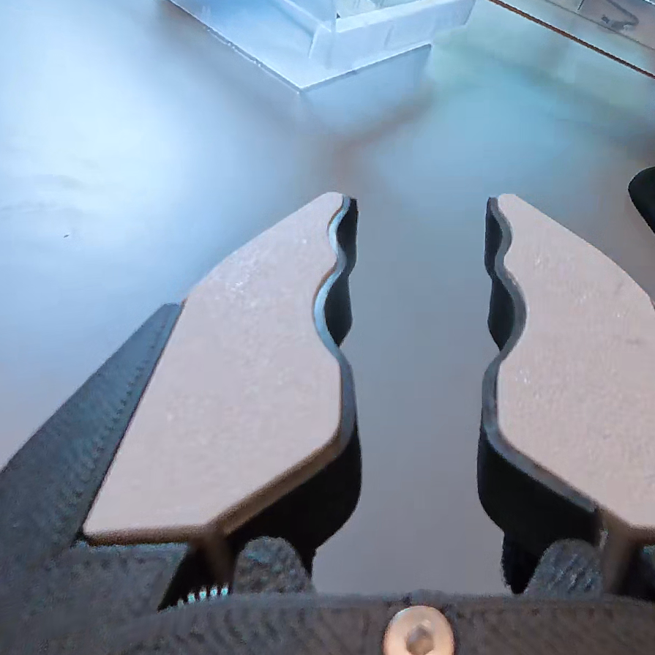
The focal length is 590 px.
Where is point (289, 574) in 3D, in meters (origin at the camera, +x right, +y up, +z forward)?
(-0.003, -0.023, 0.064)

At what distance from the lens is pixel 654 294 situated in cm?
33.5

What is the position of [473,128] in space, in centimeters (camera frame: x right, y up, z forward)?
(11.0, 15.0, 40.7)

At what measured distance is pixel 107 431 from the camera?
8.1cm

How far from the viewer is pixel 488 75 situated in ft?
1.56

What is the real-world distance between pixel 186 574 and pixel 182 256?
0.21m

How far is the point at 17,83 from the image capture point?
0.31 meters

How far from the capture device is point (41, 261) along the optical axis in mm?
246

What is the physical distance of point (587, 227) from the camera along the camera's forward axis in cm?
36.1

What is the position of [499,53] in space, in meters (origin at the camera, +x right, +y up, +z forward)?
(0.167, 0.267, 0.516)

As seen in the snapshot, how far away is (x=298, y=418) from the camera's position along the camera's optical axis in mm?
79

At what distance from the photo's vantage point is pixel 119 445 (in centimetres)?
7.9

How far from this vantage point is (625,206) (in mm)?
393
